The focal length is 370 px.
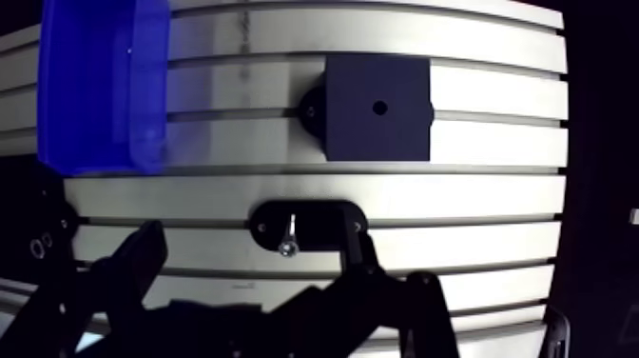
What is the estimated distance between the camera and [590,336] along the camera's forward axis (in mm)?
1397

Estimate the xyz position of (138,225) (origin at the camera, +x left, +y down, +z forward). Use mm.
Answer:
(179, 37, 336)

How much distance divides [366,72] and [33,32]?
1.228 ft

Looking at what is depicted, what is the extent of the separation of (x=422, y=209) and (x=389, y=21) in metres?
0.18

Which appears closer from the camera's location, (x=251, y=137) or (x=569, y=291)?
(x=251, y=137)

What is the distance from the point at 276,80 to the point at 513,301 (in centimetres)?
33.7

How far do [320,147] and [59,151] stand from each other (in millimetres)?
240

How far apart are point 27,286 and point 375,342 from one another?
43.2 cm

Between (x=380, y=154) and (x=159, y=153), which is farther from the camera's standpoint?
(x=159, y=153)

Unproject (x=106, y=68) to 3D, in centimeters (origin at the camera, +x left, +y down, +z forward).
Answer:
(20.7, -11.9, 30.3)

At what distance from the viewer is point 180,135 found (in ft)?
1.04

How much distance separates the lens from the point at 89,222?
1.101 ft

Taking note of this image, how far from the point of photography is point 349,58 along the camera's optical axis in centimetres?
24.0

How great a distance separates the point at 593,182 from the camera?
1.24 metres

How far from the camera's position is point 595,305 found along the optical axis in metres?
1.36

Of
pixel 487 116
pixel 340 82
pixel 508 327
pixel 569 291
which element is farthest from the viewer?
pixel 569 291

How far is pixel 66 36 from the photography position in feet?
0.83

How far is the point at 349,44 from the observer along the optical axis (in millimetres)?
304

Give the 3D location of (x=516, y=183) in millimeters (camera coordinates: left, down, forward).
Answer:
(-201, -6, 325)

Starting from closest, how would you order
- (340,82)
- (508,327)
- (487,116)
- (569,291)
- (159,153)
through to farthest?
(340,82)
(159,153)
(487,116)
(508,327)
(569,291)

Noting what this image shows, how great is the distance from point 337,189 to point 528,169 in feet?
0.66

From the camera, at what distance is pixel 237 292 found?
1.119ft

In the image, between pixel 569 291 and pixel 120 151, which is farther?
pixel 569 291
